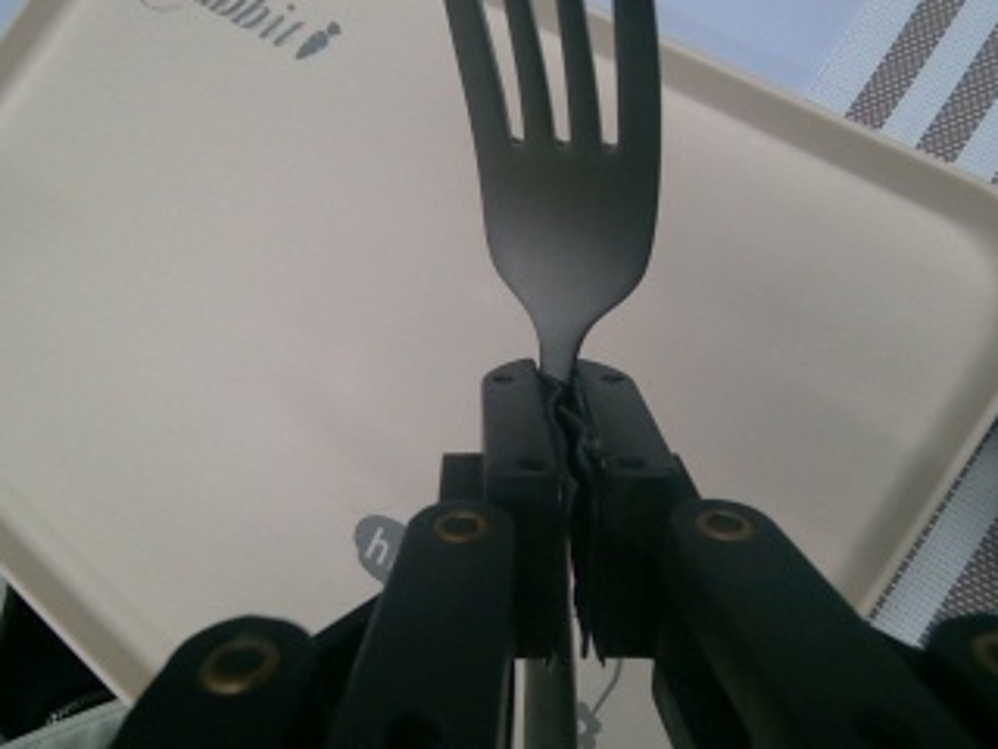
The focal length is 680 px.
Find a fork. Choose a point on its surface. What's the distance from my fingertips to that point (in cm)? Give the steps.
Where the fingertips would meet: pixel (548, 413), depth ≈ 11.2 cm
Fork: pixel (566, 188), depth ≈ 10.2 cm
Forward = object depth - fingertip depth = 10.2 - 11.2 = -1.0 cm
Right of the fingertips ≈ 0.2 cm
Down from the fingertips ≈ -3.4 cm
Straight-line distance = √(forward² + right² + down²) = √((-1.0)² + 0.2² + (-3.4)²) = 3.5 cm
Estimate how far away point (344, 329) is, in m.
0.231
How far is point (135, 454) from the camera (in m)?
0.239
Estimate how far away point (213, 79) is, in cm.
26.5
